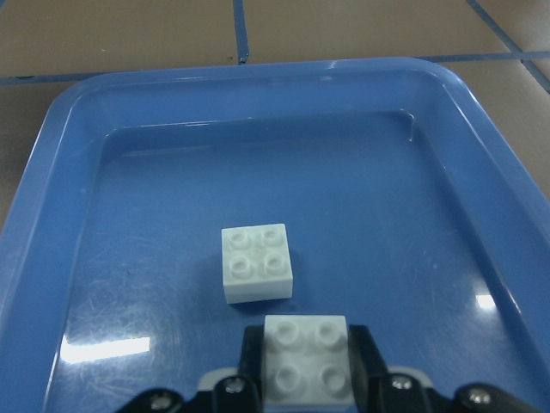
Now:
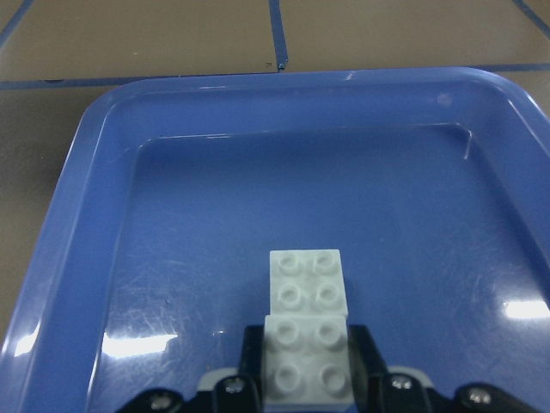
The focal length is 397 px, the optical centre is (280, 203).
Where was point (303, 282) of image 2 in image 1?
[252, 254]
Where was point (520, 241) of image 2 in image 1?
[453, 213]
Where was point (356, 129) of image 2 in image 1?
[310, 117]
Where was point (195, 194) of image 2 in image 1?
[158, 179]
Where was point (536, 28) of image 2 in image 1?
[484, 22]
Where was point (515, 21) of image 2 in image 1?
[465, 15]
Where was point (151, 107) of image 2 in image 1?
[116, 99]
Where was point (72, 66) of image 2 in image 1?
[42, 63]
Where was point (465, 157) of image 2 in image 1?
[410, 140]
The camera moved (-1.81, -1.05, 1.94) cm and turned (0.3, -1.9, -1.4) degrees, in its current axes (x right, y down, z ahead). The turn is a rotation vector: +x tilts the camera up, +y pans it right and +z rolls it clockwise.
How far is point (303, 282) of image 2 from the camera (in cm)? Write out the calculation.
Match in image 1: (252, 254)
Lens distortion: small
With the camera's turn undone = (252, 254) rotated by (-0.3, 1.9, 1.4) degrees = (264, 255)
Shift in x = 264 - 303 = -39 px
Pixels from centre = 264 - 280 = -16 px
Depth = (focal length · move right - pixels from centre · move ahead) / shift = (397 · (-1.81) - (-16) · 1.94) / (-39) = (-718.57 - (-31.04)) / (-39) = -687.53 / (-39) = 17.6 cm
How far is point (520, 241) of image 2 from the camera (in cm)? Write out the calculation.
Match in image 1: (453, 213)
Lens distortion: small
With the camera's turn undone = (453, 213) rotated by (-0.3, 1.9, 1.4) degrees = (469, 220)
Shift in x = 469 - 520 = -51 px
Pixels from centre = 469 - 280 = 189 px
Depth = (focal length · move right - pixels from centre · move ahead) / shift = (397 · (-1.81) - 189 · 1.94) / (-51) = (-718.57 - 366.66) / (-51) = -1085.23 / (-51) = 21.3 cm
